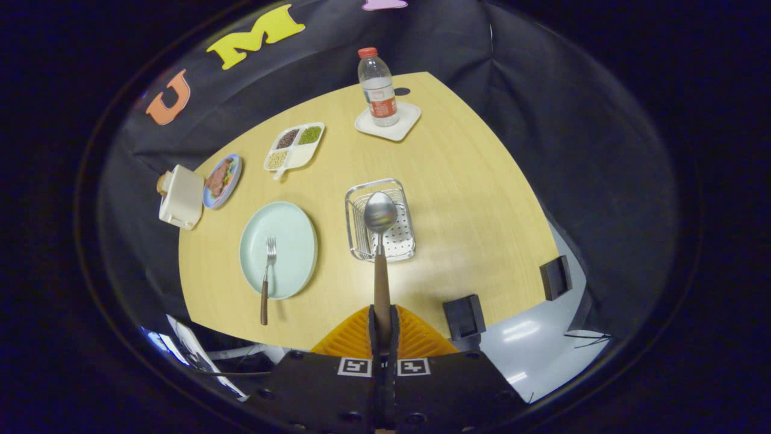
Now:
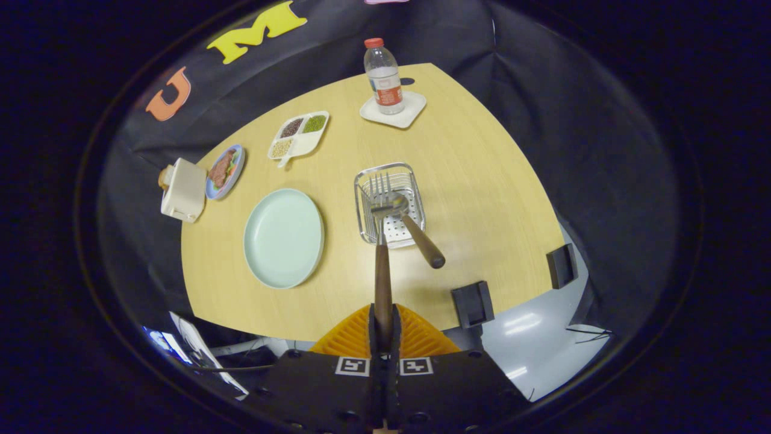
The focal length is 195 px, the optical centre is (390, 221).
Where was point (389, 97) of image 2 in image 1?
[383, 109]
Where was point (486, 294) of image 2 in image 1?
[478, 307]
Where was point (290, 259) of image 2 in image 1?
[285, 270]
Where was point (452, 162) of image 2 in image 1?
[445, 175]
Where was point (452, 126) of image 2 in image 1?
[445, 138]
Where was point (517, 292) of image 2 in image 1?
[510, 303]
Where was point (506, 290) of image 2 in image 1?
[499, 301]
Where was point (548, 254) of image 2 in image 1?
[541, 267]
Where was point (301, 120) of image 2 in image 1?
[297, 131]
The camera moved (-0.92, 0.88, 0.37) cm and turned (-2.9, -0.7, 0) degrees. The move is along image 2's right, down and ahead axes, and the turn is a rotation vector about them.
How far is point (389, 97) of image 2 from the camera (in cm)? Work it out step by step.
In image 1: (383, 109)
Lens distortion: too large to triangulate
Depth by eye ≈ 32.0 cm
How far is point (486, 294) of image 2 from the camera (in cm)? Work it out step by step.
In image 1: (478, 307)
Lens distortion: too large to triangulate
Depth by eye ≈ 23.2 cm
